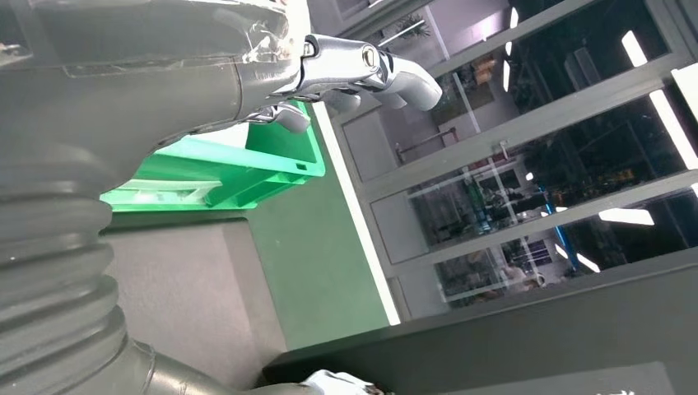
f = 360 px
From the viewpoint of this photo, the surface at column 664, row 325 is 209 mm away.
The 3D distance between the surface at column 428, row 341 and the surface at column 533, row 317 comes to 76 mm.
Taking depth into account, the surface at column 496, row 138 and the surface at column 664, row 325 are 2124 mm apart.
